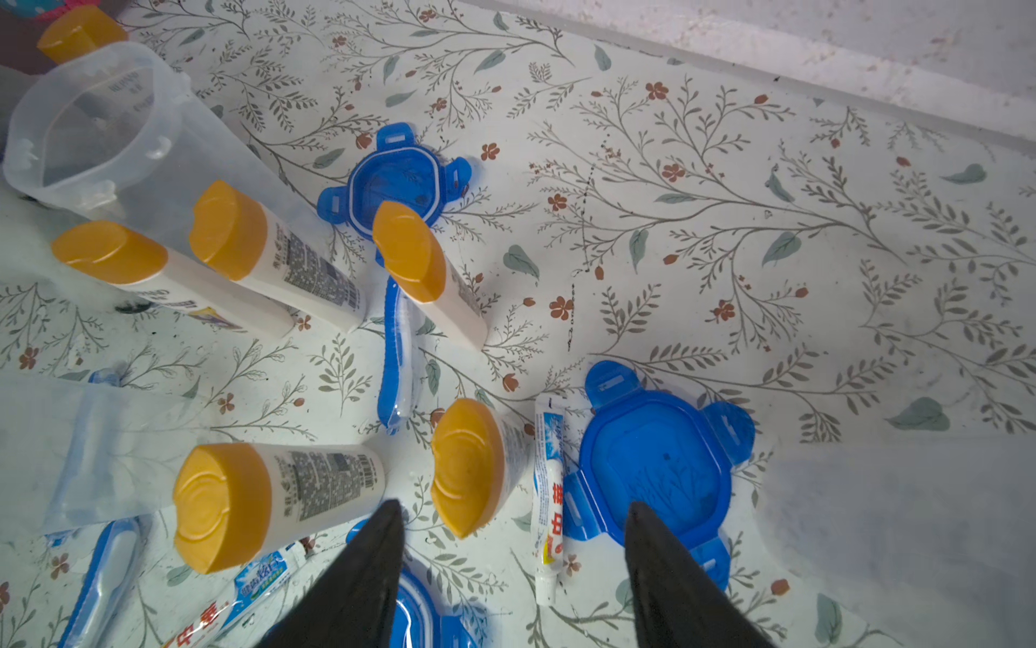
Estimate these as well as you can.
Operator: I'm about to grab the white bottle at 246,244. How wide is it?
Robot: 3.5 centimeters.
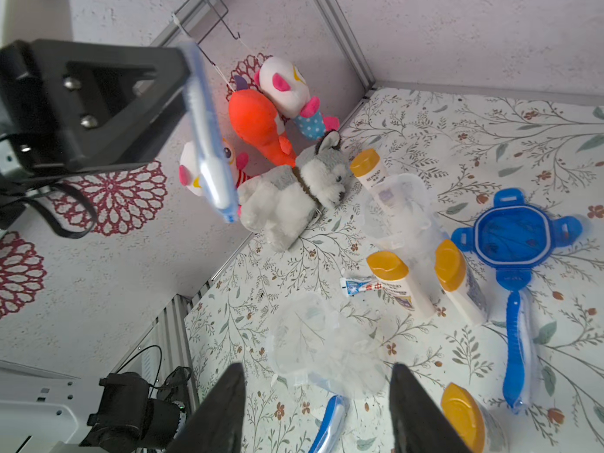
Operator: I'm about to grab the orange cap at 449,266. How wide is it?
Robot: 2.7 centimeters.
